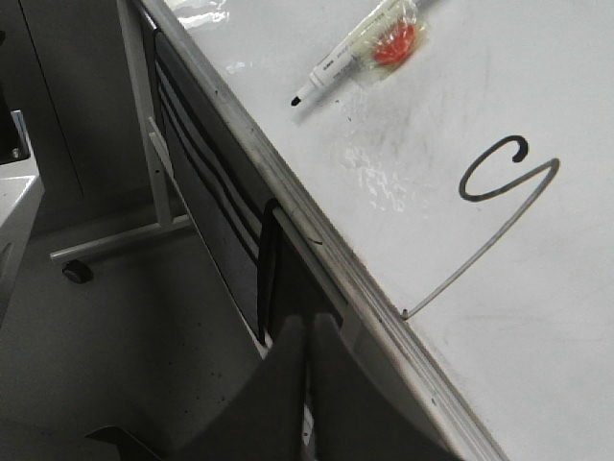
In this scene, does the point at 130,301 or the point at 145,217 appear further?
the point at 145,217

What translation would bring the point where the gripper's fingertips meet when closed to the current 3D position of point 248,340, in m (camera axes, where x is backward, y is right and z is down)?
(-1.046, -0.154, 0.264)

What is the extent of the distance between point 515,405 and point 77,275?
122.7cm

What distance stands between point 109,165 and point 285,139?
3.302 feet

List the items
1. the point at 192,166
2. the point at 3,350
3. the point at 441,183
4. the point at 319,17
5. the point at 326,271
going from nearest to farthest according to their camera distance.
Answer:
the point at 441,183
the point at 326,271
the point at 319,17
the point at 192,166
the point at 3,350

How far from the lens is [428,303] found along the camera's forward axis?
0.248 meters

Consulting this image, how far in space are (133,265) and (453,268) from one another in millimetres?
1185

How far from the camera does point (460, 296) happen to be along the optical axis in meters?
0.239

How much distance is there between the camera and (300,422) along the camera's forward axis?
79 mm

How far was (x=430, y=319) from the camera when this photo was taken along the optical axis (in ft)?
0.804

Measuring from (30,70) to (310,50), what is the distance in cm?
83.5

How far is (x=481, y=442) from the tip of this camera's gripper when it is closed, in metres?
0.144

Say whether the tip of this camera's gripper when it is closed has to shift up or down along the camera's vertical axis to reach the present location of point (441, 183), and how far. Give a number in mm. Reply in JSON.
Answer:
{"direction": "up", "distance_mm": 52}

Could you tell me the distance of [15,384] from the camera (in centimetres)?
105.0

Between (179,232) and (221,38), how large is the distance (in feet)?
3.359

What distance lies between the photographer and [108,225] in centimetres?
135.4

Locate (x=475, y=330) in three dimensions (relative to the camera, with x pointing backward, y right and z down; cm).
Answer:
(-23.1, 8.1, 5.4)

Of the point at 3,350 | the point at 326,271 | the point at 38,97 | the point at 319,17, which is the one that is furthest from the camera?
the point at 3,350

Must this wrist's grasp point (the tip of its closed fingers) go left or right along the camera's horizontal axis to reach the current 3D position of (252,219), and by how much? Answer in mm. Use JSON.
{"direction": "left", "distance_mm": 66}

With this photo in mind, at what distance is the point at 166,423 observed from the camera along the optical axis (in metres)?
1.014

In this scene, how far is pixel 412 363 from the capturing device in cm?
24.2

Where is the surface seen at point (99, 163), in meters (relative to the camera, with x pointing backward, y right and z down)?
(-1.190, -0.533, -0.143)

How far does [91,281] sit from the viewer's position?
4.081 feet

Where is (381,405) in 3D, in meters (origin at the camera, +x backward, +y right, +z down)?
(-0.076, 0.011, 0.030)

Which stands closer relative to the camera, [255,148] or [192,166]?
[255,148]

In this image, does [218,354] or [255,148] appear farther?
[218,354]

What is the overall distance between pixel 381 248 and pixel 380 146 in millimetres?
64
